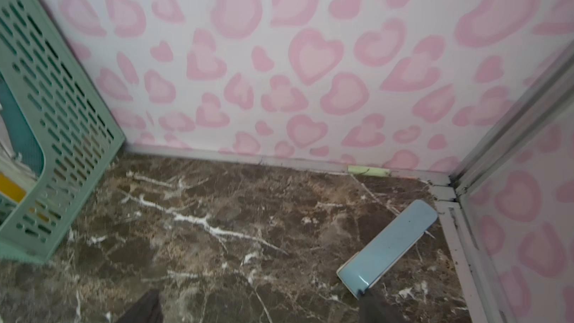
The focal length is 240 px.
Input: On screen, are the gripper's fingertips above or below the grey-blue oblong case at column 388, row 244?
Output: In the frame, the gripper's fingertips are below the grey-blue oblong case at column 388, row 244.
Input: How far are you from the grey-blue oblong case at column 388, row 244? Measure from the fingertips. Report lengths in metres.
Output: 0.270 metres away.
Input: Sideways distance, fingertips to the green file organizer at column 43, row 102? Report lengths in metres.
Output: Close to 0.317 metres to the left.
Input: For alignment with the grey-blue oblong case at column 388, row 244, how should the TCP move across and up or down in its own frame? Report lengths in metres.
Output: It's 0.164 metres to the right and 0.131 metres down in the gripper's frame.
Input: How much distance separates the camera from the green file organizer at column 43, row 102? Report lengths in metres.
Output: About 0.346 metres from the camera.
